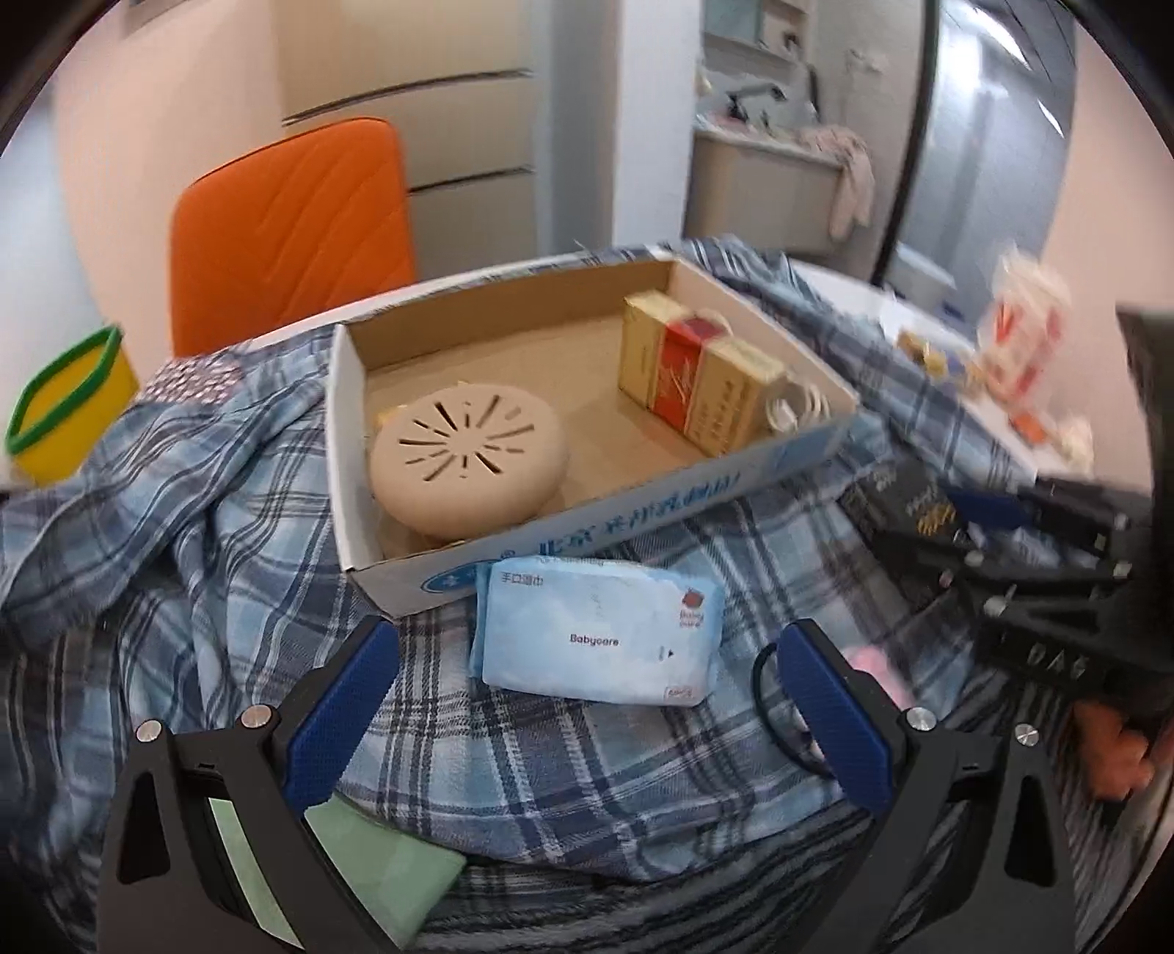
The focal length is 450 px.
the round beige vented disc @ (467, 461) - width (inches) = 3
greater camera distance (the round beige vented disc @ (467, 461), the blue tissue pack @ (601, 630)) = round beige vented disc
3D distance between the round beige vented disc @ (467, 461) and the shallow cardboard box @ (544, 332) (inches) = 6
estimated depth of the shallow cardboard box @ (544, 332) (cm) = 29
